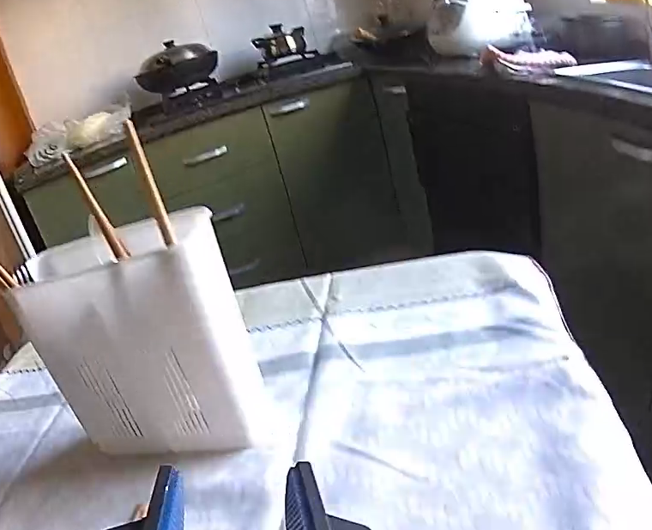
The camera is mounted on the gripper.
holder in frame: yes
